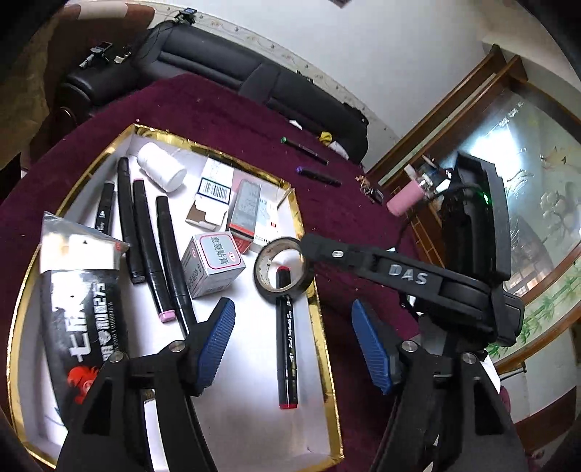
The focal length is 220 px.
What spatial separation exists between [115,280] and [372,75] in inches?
74.65

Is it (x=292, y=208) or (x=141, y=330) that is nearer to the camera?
(x=141, y=330)

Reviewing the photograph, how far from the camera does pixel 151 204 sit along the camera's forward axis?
184 millimetres

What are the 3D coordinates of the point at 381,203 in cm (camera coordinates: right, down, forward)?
(28.9, -13.6, 66.0)

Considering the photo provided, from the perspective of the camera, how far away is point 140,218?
6.25 inches

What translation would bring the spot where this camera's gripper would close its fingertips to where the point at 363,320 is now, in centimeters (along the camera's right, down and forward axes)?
(3.4, 0.0, -3.3)

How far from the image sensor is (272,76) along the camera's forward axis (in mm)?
1079

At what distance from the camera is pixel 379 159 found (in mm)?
1842

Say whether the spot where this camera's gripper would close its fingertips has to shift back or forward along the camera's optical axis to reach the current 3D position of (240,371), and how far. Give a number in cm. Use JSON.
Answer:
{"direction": "forward", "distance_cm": 2.3}

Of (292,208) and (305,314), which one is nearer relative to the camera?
(305,314)

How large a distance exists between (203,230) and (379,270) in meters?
0.17

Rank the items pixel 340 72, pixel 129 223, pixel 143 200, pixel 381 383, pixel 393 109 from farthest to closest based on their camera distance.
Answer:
pixel 393 109, pixel 340 72, pixel 143 200, pixel 129 223, pixel 381 383

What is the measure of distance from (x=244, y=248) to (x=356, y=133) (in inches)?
62.42

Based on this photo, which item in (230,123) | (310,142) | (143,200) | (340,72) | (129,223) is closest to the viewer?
(129,223)

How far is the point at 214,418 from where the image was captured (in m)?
0.12

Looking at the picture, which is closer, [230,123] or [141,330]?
[141,330]

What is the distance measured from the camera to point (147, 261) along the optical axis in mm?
146

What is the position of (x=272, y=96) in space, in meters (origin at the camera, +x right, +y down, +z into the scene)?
(-0.117, -0.934, 1.162)

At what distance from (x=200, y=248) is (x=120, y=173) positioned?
0.430 feet

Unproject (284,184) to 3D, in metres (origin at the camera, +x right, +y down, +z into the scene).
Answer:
(-0.009, -0.082, 0.288)

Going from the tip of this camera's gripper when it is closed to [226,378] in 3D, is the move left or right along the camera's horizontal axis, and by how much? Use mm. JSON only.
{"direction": "left", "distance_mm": 49}

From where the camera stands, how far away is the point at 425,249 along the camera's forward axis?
1105mm

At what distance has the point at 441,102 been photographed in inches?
46.69

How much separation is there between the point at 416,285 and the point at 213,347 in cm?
10.3

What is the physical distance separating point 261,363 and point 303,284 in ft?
0.26

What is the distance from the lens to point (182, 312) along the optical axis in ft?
0.47

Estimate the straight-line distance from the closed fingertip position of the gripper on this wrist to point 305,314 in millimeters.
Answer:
77
